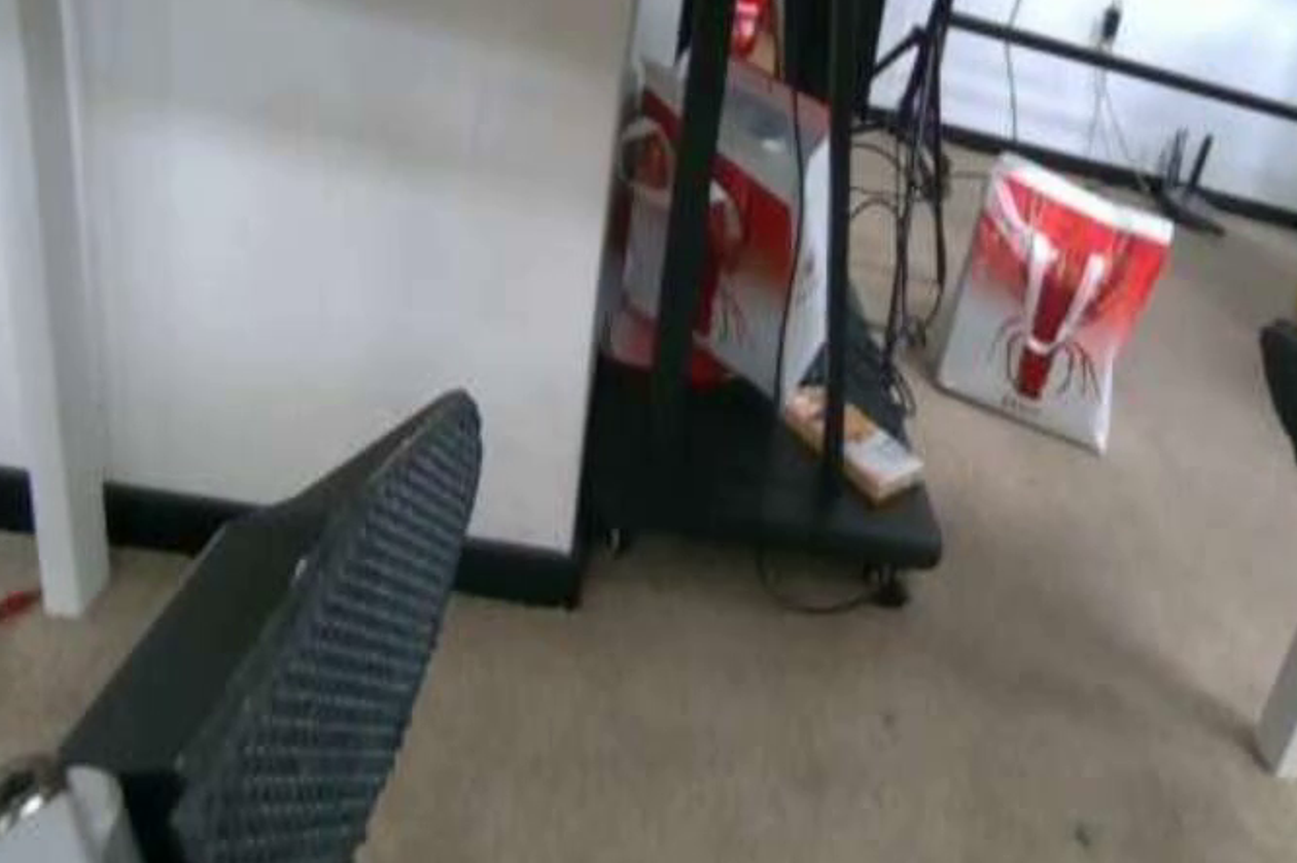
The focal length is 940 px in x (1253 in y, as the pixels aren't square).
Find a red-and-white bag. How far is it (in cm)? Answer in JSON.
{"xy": [1060, 269], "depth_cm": 144.3}
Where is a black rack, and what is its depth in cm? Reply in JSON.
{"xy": [704, 463], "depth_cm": 107.0}
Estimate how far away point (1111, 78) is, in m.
2.909
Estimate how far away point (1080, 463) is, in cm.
147.5
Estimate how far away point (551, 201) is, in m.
0.824
